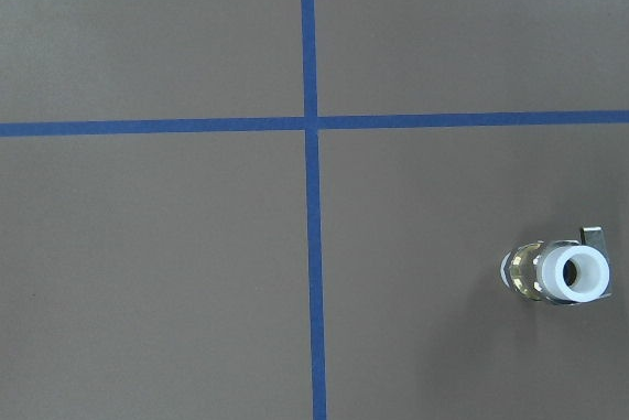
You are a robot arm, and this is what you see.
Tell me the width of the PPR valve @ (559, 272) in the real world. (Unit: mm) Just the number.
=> 42
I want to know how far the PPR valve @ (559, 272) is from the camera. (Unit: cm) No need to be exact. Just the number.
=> 30
